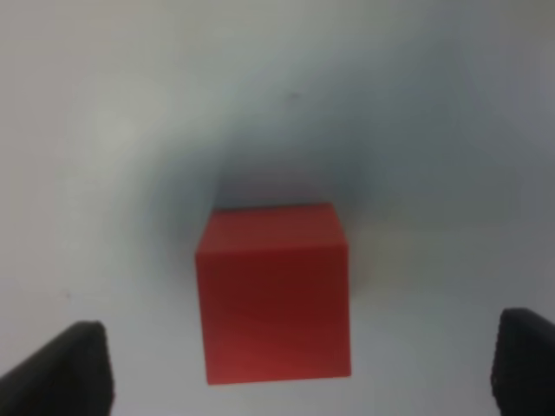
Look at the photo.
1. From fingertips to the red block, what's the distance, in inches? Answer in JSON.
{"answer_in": 0.9}
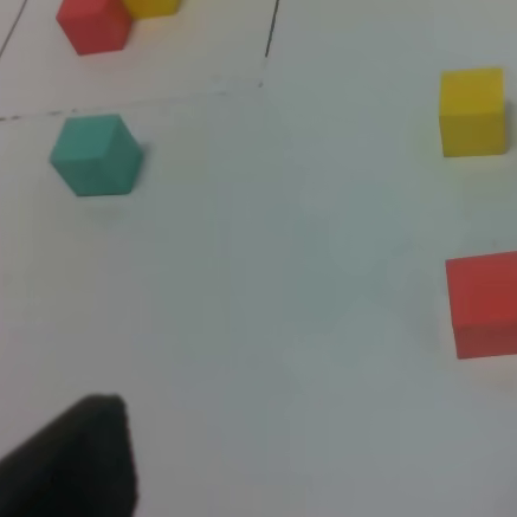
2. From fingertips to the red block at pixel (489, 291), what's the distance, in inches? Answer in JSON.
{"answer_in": 10.1}
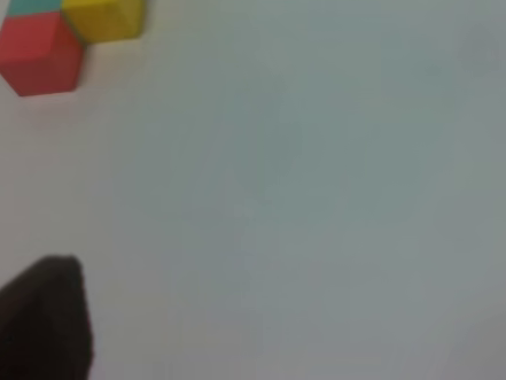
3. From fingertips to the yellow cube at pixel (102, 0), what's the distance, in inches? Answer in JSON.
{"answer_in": 15.9}
